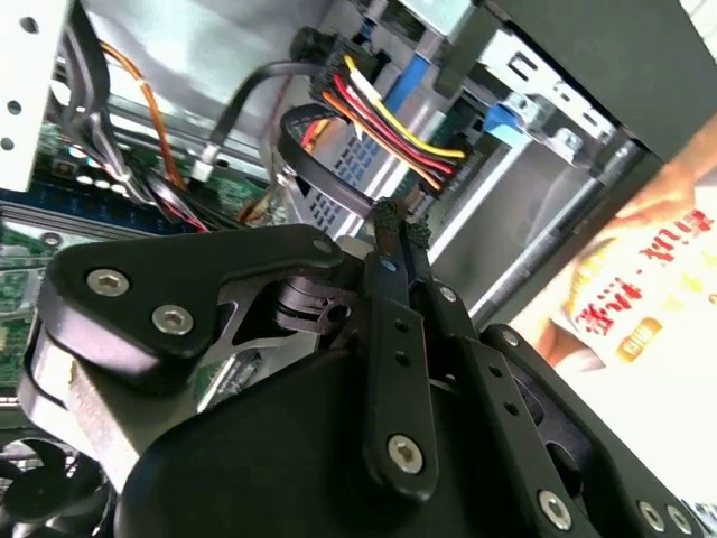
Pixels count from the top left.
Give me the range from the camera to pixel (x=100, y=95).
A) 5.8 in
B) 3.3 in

A

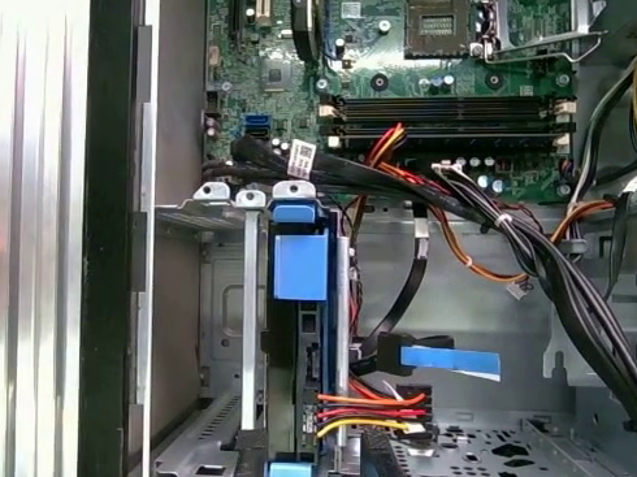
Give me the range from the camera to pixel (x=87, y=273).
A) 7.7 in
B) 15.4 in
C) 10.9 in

A

